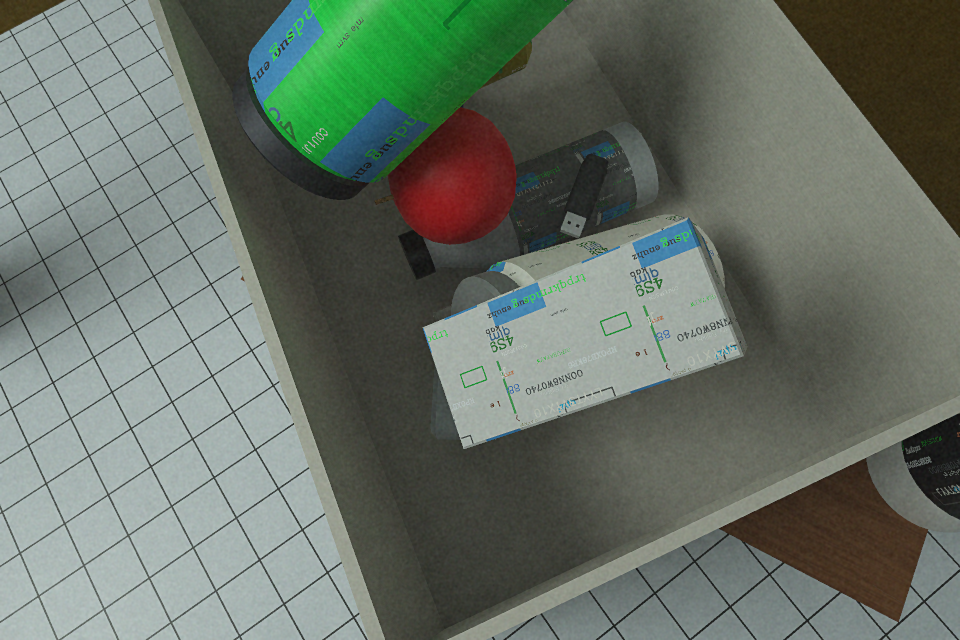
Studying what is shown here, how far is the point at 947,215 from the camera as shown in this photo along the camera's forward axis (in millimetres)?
1149

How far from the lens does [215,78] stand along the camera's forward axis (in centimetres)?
41.5

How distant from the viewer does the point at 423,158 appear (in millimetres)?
344

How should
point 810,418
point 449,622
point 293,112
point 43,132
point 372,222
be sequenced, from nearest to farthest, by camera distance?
point 293,112
point 449,622
point 810,418
point 372,222
point 43,132

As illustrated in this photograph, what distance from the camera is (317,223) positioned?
18.66 inches

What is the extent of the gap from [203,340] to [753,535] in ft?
1.17

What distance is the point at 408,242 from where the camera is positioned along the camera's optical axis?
0.42 metres

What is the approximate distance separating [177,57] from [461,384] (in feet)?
0.68

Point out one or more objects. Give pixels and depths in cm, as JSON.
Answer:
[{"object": "bottle", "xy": [549, 202], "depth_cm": 41.3}, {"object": "plug", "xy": [584, 194], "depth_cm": 40.3}]

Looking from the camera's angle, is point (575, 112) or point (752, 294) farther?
point (575, 112)

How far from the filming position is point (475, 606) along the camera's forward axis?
0.39 metres

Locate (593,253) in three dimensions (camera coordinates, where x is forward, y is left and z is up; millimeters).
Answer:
(339, -56, 33)

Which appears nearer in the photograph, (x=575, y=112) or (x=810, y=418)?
(x=810, y=418)

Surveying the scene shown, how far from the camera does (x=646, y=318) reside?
0.22 meters

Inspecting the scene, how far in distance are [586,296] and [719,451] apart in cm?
22.7

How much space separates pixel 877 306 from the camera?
1.054 ft

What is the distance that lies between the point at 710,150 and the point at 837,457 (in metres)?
0.22

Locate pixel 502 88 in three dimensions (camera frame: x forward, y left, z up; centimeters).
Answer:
(50.5, -1.6, 16.9)
